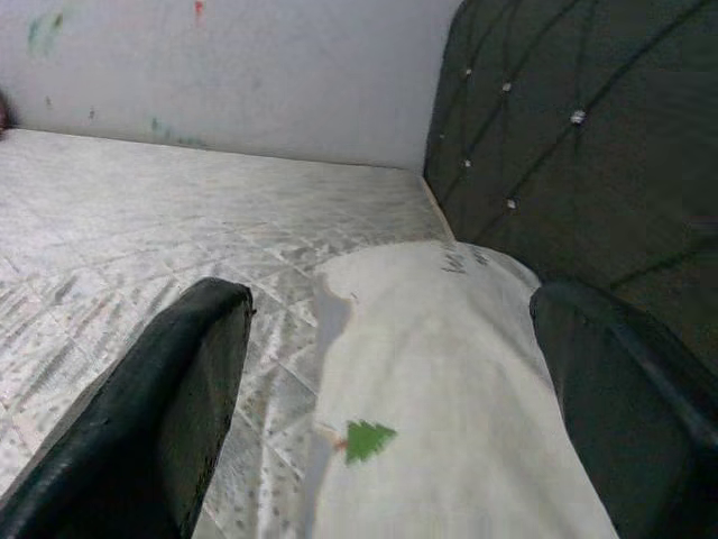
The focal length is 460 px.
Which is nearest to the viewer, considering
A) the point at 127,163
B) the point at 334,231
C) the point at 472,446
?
the point at 472,446

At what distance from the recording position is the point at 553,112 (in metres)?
0.671

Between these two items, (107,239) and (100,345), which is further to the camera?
(107,239)

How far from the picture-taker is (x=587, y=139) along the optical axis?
0.586m

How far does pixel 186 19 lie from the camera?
4.129 ft

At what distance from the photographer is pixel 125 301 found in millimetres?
714

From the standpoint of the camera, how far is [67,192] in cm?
102.7

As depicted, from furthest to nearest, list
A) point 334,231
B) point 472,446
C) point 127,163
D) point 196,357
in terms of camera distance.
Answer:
point 127,163
point 334,231
point 472,446
point 196,357

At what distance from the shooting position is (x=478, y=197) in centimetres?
93.6

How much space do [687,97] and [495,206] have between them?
414 millimetres

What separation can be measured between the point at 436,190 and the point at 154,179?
73.7 centimetres

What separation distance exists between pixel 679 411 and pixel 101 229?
1008mm

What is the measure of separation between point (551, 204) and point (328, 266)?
34.5cm

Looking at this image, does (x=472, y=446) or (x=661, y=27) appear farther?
(x=661, y=27)

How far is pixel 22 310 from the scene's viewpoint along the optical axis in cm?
66.9

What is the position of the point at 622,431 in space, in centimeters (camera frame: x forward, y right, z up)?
(7.3, 4.2, -2.7)

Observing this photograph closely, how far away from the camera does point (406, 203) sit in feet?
3.949

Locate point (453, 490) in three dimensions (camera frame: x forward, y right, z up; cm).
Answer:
(33.9, 7.0, -16.7)

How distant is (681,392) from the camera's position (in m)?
0.063

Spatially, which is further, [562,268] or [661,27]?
[562,268]

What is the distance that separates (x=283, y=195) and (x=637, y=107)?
82.3 centimetres

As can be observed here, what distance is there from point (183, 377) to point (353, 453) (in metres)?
0.349

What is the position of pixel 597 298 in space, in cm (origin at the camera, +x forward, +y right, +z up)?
(8.7, 4.5, -0.6)
